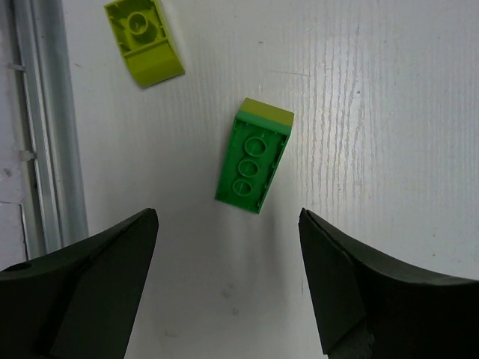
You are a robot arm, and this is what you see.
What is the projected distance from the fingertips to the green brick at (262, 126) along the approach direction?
Estimated 0.042 m.

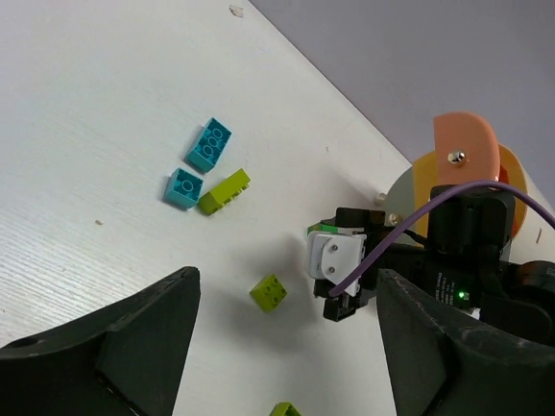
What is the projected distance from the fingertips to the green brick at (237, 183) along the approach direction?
Estimated 0.253 m.

